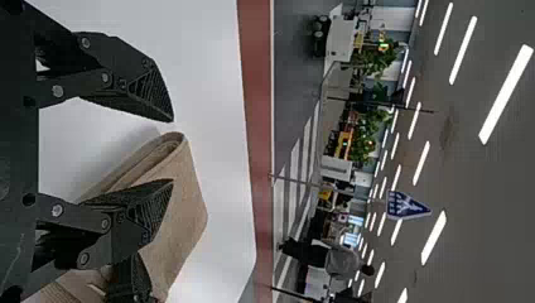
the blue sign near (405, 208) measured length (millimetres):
465
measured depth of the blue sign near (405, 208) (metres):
3.157
